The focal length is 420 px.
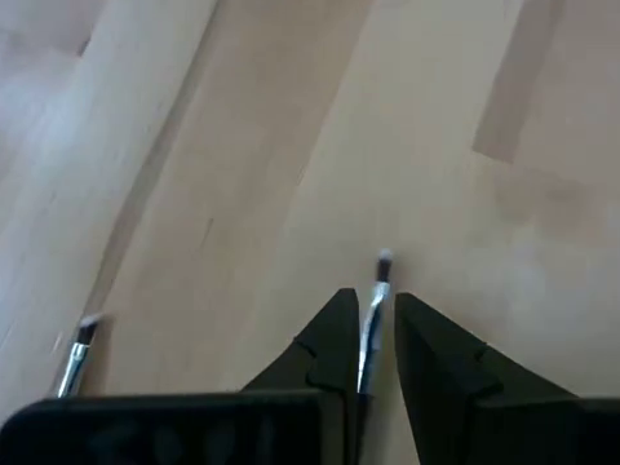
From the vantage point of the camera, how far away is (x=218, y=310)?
12.5 cm

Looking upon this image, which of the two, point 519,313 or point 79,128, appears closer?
point 519,313

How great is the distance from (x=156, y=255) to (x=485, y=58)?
114mm

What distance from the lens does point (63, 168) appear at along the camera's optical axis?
14.1 cm

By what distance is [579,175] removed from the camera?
110 millimetres

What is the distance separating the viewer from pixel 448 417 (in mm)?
65

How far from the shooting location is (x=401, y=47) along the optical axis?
124 mm

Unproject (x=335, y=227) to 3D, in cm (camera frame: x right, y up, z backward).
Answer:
(0.8, 0.1, -12.1)

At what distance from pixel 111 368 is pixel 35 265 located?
0.138ft

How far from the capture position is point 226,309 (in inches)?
4.91

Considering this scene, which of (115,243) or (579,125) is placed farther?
(115,243)

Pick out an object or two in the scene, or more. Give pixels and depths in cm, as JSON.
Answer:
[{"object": "thin dark brush", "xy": [375, 319], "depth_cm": 11.5}]

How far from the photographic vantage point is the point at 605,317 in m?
0.104

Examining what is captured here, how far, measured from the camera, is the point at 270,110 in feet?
0.425

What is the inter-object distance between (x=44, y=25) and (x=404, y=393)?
16.4cm

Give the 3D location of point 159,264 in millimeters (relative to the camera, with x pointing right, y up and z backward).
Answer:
(-45, -10, -130)

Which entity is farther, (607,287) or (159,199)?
(159,199)

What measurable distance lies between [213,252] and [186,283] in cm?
1.2
